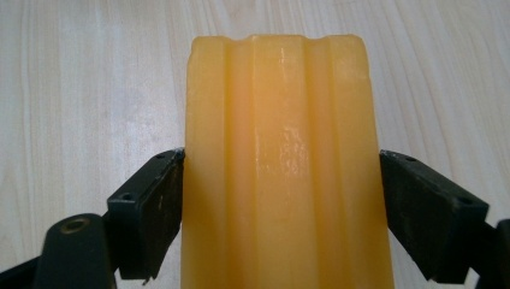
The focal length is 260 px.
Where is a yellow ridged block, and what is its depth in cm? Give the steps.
Pixel: (284, 216)
Endpoints: (185, 161), (378, 161)
Size in the image = 378 - 185 = 193 px
Physical size: about 6.0 cm
Distance = focal length * physical size / size in the image = 260 * 6.0 / 193 = 8.1 cm
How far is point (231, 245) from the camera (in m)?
0.076
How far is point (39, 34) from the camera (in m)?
0.201
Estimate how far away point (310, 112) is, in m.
0.081
